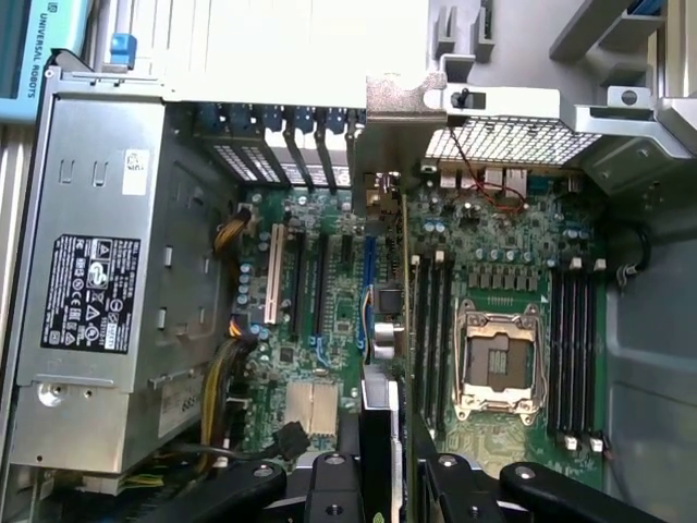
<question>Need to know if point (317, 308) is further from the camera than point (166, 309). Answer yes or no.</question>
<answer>Yes.</answer>
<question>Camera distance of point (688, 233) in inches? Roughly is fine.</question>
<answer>I'd estimate 11 inches.</answer>
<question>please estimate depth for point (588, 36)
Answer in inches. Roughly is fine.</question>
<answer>Depth: 15 inches.</answer>
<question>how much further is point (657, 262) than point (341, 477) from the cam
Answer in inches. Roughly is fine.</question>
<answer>The gap is 9 inches.</answer>
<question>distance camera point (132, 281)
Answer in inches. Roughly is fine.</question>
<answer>9 inches from the camera.</answer>
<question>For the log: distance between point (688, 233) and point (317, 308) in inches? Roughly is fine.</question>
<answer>Close to 11 inches.</answer>
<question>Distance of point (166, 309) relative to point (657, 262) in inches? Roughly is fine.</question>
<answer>My estimate is 14 inches.</answer>
